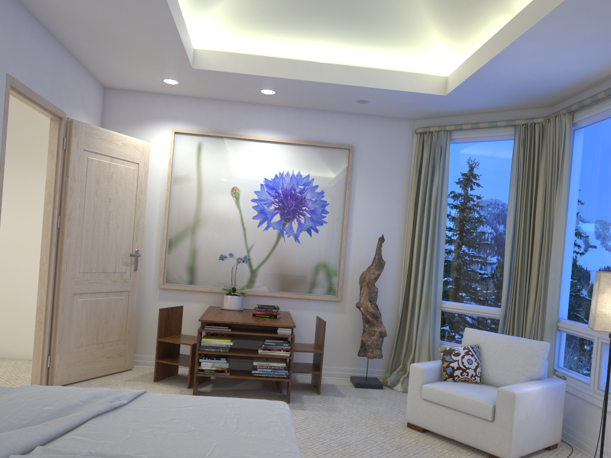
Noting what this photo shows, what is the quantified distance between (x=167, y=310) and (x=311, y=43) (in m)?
2.45

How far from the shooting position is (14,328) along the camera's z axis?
477 cm

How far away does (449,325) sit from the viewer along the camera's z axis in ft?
15.7

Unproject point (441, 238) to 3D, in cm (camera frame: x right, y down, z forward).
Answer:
(123, 8, 485)

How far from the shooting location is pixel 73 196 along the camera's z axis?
4050 millimetres

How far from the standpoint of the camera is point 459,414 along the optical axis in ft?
11.1

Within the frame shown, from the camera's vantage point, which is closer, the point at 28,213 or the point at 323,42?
the point at 323,42

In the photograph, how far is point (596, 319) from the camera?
9.22ft

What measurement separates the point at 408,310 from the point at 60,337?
2.95m

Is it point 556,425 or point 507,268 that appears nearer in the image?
point 556,425

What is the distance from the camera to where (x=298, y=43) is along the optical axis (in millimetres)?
4243

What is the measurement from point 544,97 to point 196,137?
2.94m

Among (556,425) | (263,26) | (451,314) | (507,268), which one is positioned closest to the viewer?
(556,425)

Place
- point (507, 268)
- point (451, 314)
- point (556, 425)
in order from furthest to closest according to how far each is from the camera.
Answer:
point (451, 314) → point (507, 268) → point (556, 425)

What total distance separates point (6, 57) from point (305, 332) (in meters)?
3.22

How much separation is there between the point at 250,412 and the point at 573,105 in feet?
10.7

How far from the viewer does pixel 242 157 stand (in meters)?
4.98

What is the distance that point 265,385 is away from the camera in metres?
4.53

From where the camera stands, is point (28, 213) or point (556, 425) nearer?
point (556, 425)

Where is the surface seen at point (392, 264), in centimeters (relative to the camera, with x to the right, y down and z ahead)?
(83, 34, 509)

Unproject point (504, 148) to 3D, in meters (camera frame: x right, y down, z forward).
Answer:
(1.72, -0.69, 4.67)

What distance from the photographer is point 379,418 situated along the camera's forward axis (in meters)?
3.86

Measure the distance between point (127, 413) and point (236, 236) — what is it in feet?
9.95
